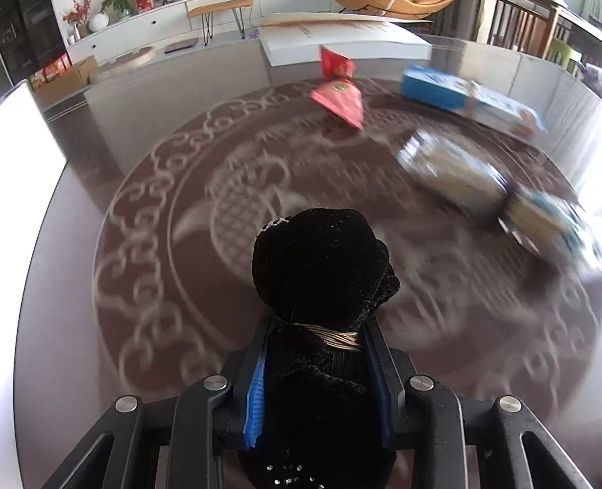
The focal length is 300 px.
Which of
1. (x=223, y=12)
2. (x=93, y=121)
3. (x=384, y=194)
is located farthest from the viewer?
(x=223, y=12)

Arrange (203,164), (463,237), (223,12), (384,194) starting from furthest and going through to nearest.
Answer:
(223,12)
(203,164)
(384,194)
(463,237)

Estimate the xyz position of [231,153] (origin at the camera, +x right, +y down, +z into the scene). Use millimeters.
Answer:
(-50, -64, 205)

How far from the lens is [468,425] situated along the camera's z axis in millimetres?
59

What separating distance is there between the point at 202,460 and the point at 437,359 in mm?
108

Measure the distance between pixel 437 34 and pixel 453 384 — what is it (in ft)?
8.94

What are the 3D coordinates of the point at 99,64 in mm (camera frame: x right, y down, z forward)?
(-1865, -1645, 1939)

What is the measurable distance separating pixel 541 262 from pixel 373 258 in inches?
4.92

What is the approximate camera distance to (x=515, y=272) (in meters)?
0.14

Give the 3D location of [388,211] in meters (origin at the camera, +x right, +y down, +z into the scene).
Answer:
(0.050, -0.019, 0.168)

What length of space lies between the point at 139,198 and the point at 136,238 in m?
0.04

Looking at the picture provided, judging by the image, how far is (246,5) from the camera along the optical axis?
1.72 m

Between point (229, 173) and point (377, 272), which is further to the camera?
point (229, 173)

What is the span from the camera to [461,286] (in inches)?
5.43

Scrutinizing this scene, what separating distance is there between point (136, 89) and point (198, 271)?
30.6 centimetres

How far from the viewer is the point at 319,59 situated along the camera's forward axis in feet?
0.99

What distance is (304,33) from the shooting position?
1.019ft

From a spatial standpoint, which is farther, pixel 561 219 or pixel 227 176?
pixel 227 176

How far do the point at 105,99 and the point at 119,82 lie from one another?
51mm

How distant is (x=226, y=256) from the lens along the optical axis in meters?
0.16

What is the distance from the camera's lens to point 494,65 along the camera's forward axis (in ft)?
1.10

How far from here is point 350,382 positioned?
3.53 inches

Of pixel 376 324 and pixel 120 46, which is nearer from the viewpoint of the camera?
pixel 376 324
